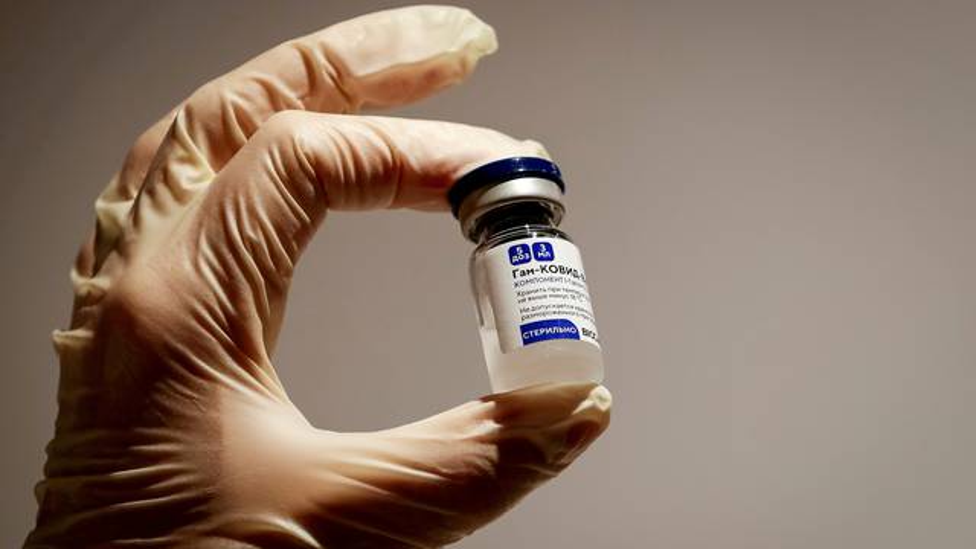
Estimate the actual length of the vaccine vial at [525, 276]. Answer in a sentence.

It comes to about 41 millimeters.

Before I do anything, I need to know how wide the vial label at [539, 293] is. Tell me briefly.

19 millimeters or so.

How far into the scene is the blue vial cap, counting from the camera? Answer in a sentence.

The blue vial cap sits about 243 millimeters away.

Would you mind estimating how wide the vaccine vial at [525, 276] is? Tell me briefly.

Approximately 20 millimeters.

